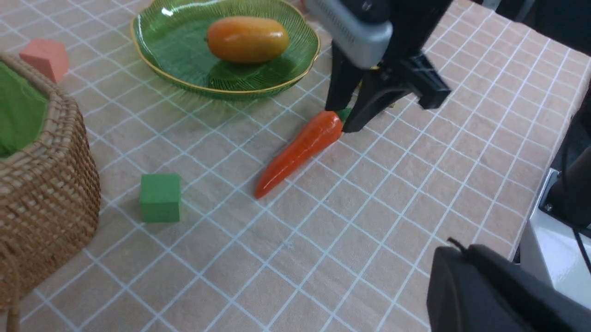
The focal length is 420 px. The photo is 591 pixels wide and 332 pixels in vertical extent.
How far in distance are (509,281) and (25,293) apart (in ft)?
1.238

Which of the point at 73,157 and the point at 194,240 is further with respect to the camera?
the point at 194,240

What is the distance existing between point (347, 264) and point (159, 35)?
0.399 m

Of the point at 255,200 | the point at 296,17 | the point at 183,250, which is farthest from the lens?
the point at 296,17

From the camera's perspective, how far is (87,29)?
1.922 feet

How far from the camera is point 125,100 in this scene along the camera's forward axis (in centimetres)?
51.0

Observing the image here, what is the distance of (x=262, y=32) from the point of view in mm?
548

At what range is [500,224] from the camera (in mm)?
479

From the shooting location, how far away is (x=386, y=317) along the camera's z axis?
1.262 ft

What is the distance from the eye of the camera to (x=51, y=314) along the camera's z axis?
340 mm

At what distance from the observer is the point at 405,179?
502 mm

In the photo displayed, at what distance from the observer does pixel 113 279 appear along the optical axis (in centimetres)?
36.7

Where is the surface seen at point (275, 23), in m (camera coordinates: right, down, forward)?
(-0.031, -0.200, 0.563)

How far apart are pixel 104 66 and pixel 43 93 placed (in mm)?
231

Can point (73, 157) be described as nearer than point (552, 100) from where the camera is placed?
Yes

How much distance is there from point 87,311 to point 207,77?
1.069 ft

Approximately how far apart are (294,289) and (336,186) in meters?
0.137

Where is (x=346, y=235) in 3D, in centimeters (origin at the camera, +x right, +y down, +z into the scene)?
(5.0, 6.8, 43.5)

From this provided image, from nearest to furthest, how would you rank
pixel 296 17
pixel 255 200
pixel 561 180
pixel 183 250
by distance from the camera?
pixel 183 250 < pixel 255 200 < pixel 561 180 < pixel 296 17

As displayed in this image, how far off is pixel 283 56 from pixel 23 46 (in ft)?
1.123

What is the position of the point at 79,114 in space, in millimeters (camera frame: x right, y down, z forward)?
(-178, -46, 341)

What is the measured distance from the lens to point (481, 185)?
0.515 m

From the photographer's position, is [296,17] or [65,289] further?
[296,17]
